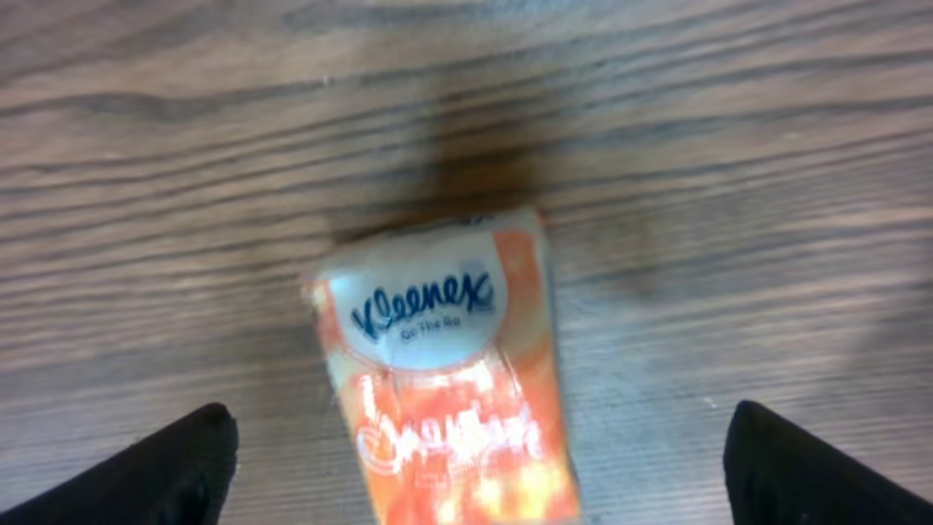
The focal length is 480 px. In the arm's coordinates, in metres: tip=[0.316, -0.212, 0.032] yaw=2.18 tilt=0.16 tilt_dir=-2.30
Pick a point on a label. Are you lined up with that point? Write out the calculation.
Label: pixel (423, 305)
Spot straight below the gripper: (465, 410)
Offset right in the picture ≈ -0.009 m
Offset up in the picture ≈ 0.024 m
Picture right, in the arm's axes = (cos(yaw), sin(yaw)) = (cos(2.18), sin(2.18)) = (-0.572, 0.820)
Picture up, in the arm's axes = (-sin(yaw), cos(yaw)) = (-0.820, -0.572)
Move = offset right × picture right + offset up × picture up = -0.009 × (-0.572, 0.820) + 0.024 × (-0.820, -0.572) = (-0.015, -0.021) m
Target = tip + move = (0.316, -0.212) + (-0.015, -0.021) = (0.301, -0.233) m
Distance to move = √((-0.015)² + (-0.021)²) = 0.026 m
Lined up (within 0.02 m)? 0.026 ≥ 0.02, so no
